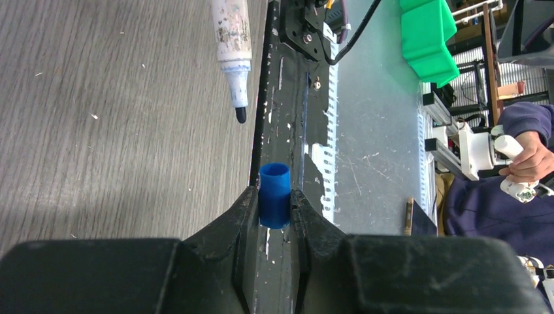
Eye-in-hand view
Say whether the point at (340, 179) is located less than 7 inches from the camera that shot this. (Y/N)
N
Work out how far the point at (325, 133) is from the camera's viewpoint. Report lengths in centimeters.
approximately 34.6 centimeters
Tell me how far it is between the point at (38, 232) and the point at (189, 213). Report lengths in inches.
approximately 3.4 inches
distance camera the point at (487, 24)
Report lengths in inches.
approximately 94.5 inches
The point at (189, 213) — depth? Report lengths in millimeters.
approximately 208 millimeters
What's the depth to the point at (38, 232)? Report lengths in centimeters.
approximately 14.5 centimeters
